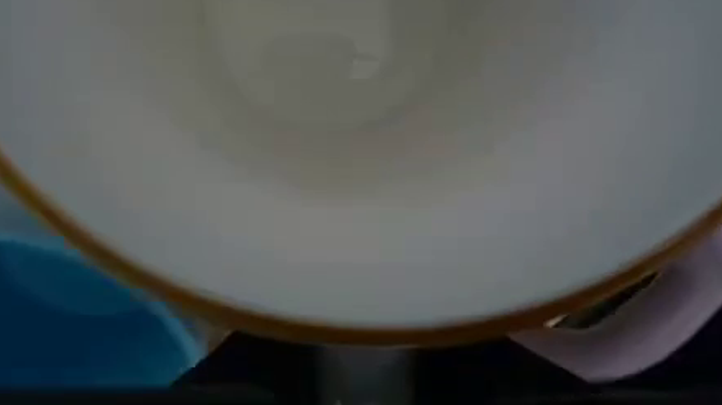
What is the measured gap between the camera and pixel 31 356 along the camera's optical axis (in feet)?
0.592

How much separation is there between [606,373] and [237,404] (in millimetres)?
135

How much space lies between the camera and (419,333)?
69mm

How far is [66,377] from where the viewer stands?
0.600 feet

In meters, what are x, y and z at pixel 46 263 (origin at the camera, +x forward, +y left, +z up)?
(0.181, 0.114, -0.022)

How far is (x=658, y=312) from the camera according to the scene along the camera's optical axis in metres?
0.135

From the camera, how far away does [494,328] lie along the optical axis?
0.069 meters

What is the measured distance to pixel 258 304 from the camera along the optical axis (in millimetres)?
67

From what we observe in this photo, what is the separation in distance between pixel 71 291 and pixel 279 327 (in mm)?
155

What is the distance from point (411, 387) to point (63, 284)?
159 millimetres

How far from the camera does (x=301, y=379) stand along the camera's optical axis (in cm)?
6.6

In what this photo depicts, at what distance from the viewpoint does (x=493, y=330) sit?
6.9cm

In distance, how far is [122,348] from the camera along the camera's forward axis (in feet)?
0.631

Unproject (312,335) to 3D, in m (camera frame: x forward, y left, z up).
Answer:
(0.069, 0.006, -0.017)

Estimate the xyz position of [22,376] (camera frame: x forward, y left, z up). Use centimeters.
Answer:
(17.6, 12.0, -6.2)
